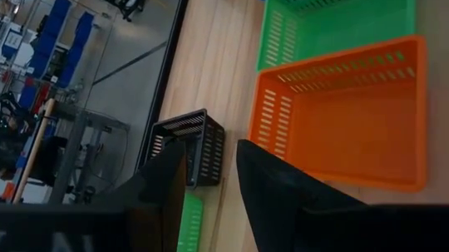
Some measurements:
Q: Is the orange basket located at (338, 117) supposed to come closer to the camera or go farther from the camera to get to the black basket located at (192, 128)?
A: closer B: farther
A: B
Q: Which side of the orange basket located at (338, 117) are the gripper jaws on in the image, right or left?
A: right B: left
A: B
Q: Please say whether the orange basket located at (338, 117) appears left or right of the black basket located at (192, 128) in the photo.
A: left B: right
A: B
